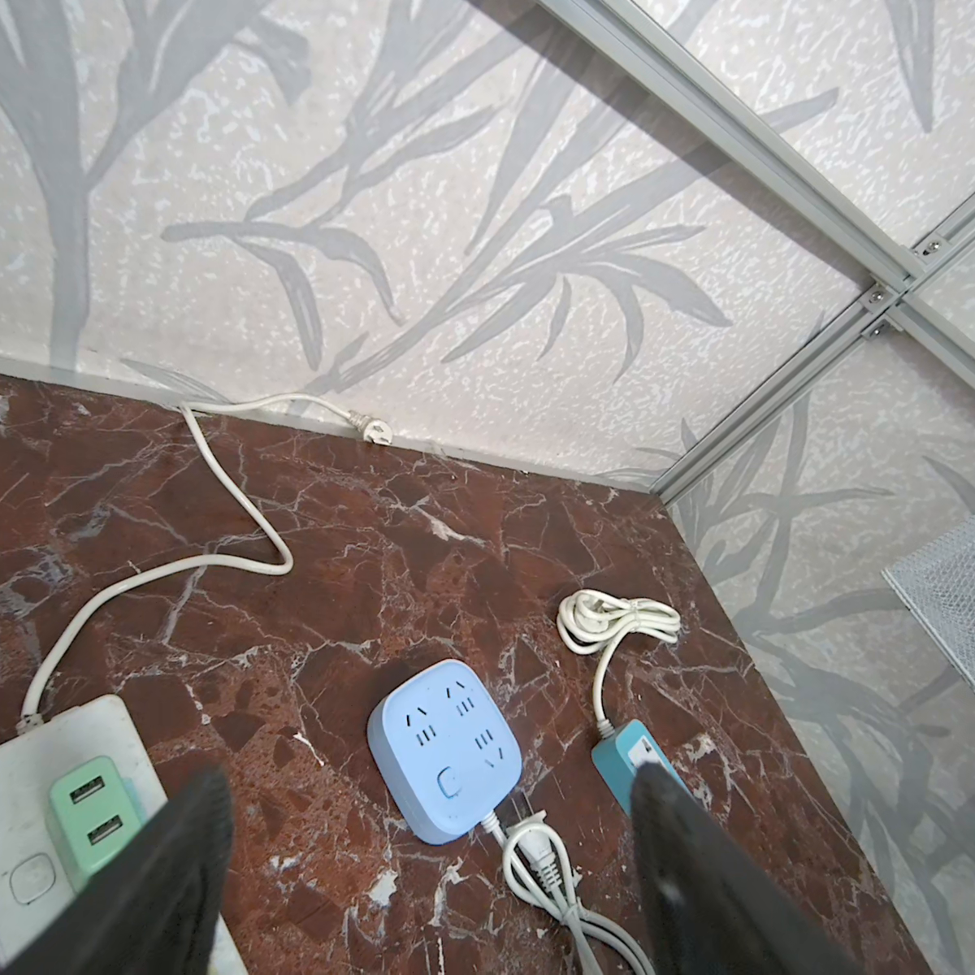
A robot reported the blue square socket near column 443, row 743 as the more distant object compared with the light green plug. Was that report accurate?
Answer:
yes
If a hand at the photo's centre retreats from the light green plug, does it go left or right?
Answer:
right
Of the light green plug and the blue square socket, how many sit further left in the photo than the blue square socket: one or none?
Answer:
one
